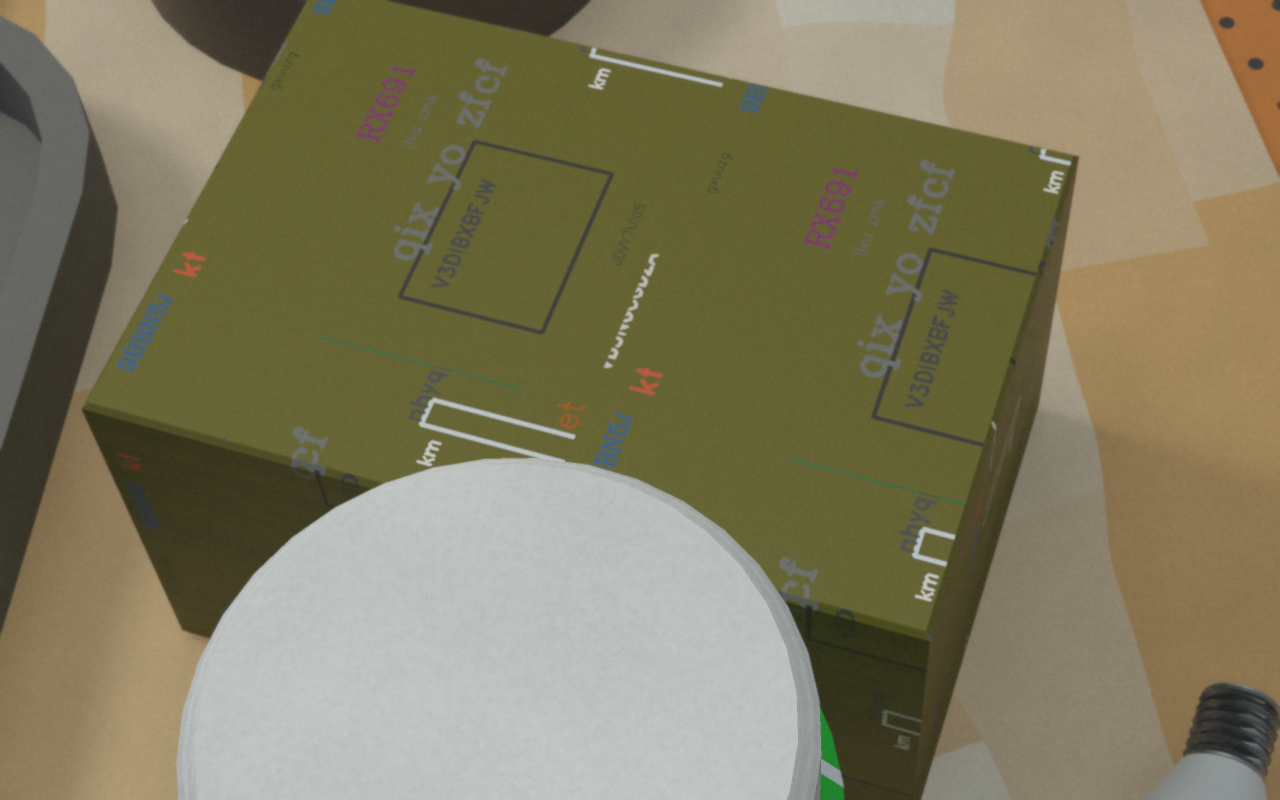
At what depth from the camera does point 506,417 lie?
0.306 meters

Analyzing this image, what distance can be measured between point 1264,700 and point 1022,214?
7.7cm

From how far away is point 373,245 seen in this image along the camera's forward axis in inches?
12.71

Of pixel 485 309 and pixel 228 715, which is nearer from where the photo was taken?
pixel 228 715

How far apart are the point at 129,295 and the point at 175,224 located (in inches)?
0.64

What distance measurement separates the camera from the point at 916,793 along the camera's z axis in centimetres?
32.9

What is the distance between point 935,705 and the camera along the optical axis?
0.322 m

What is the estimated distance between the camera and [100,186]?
40.0 cm

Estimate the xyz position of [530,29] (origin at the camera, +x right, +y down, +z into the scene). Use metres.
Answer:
(-0.020, -0.066, 0.423)

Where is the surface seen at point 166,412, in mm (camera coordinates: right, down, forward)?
(-62, 2, 310)

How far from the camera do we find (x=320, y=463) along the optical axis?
30.4 centimetres

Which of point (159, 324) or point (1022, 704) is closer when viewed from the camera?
point (159, 324)

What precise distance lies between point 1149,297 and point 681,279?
107 millimetres

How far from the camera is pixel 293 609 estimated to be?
0.211m

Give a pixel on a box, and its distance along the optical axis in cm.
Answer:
(605, 330), 31.3 cm

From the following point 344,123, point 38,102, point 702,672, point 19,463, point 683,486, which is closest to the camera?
point 702,672

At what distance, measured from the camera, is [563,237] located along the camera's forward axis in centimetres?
32.2

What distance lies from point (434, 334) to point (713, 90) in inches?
2.19
